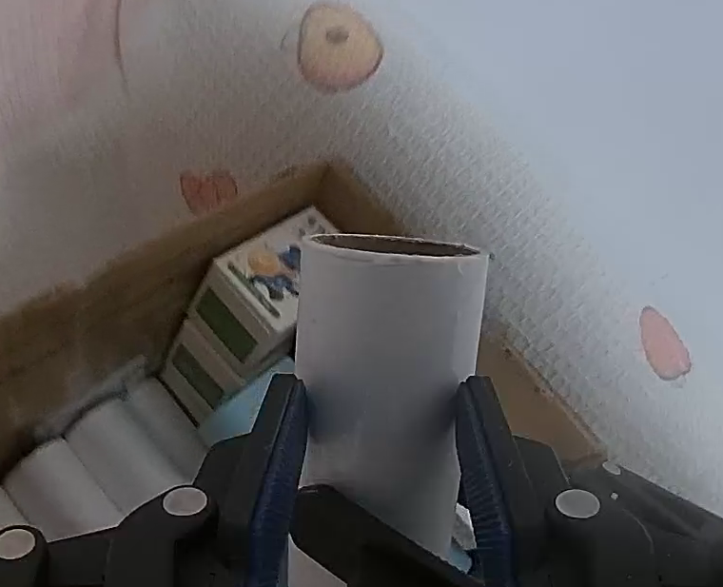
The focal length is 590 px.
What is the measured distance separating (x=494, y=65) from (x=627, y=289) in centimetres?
17.3

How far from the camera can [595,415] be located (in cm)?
31.5

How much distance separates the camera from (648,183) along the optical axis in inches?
14.85

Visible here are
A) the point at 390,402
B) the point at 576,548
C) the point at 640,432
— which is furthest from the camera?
the point at 640,432

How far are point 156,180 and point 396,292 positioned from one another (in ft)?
1.251

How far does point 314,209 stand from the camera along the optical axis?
0.321 metres

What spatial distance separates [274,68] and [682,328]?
1.015 ft

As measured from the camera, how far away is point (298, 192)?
311 millimetres

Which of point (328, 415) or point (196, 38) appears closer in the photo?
point (328, 415)

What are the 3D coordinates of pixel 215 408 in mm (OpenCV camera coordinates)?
(-75, 59, 290)

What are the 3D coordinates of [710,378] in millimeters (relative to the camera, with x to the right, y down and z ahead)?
(223, 59, 326)

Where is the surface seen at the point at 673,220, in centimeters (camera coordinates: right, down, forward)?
(22.5, -5.0, 37.7)

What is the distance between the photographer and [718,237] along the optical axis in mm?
370

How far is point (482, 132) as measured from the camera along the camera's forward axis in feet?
1.078

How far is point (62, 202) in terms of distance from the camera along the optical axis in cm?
41.5

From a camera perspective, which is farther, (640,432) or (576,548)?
(640,432)

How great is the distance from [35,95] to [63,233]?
12.7 centimetres

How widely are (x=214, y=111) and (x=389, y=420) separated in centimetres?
32.0

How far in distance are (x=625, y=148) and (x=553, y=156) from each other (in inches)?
3.14

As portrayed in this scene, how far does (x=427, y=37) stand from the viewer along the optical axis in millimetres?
345

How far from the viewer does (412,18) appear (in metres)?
0.355

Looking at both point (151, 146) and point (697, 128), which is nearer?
point (697, 128)

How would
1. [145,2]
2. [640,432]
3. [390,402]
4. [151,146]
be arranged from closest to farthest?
[390,402] < [640,432] < [145,2] < [151,146]
